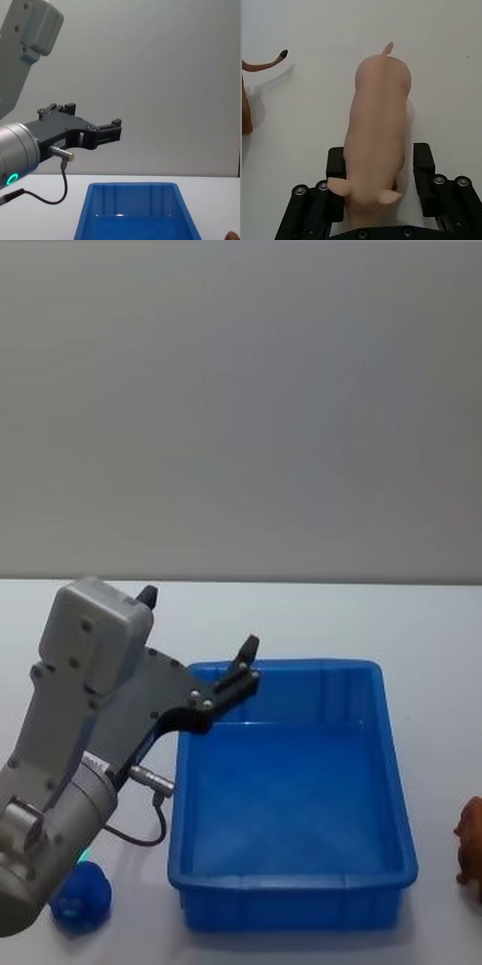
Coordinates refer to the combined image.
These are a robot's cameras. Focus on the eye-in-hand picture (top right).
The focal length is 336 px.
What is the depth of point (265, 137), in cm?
19.6
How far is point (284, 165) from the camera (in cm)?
18.6
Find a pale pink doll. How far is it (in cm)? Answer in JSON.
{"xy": [378, 110], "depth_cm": 16.6}
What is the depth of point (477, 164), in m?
0.186
